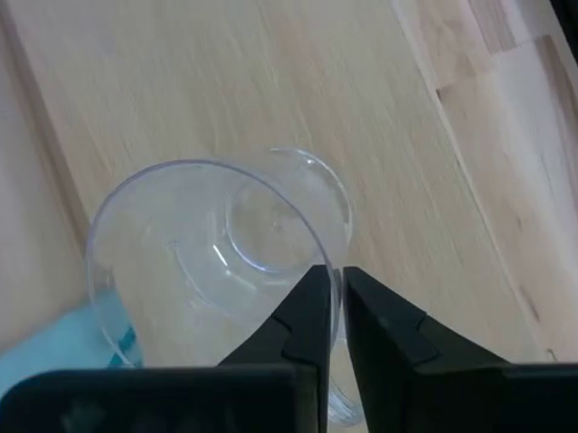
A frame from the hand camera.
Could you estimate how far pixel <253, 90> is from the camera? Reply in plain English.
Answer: In camera coordinates, pixel <253, 90> has a depth of 21.3 centimeters.
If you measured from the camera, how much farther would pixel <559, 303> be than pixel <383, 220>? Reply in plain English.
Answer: From the viewpoint, pixel <559, 303> is farther than pixel <383, 220> by approximately 3.6 centimeters.
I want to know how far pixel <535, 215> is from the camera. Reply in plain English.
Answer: The distance from the camera to pixel <535, 215> is 24.7 centimeters.
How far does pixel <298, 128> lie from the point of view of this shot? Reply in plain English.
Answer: The range from the camera to pixel <298, 128> is 21.1 centimeters.
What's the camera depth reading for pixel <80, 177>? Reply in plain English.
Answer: Pixel <80, 177> has a depth from the camera of 21.4 centimeters.
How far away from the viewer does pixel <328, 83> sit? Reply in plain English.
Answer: Relative to the camera, pixel <328, 83> sits at a depth of 21.2 centimeters.
